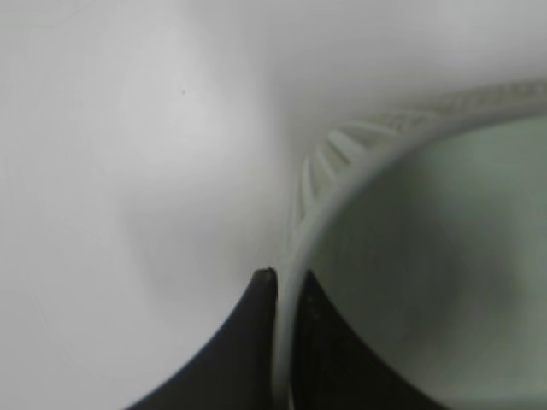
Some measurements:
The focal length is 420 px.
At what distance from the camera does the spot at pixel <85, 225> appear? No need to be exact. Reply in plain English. The camera is separated from the spot at pixel <85, 225> by 15 cm.
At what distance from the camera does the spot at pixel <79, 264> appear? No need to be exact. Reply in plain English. The camera is separated from the spot at pixel <79, 264> by 15 cm.
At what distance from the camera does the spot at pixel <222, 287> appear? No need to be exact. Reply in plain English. The camera is separated from the spot at pixel <222, 287> by 15 cm.
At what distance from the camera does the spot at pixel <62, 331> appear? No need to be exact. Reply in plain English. The camera is separated from the spot at pixel <62, 331> by 16 cm.
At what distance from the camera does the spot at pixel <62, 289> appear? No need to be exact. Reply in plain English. The camera is separated from the spot at pixel <62, 289> by 15 cm.
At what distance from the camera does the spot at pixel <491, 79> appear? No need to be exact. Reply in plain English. The camera is separated from the spot at pixel <491, 79> by 13 cm.
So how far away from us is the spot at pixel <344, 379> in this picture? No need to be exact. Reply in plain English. Relative to the camera, the spot at pixel <344, 379> sits at a depth of 7 cm.
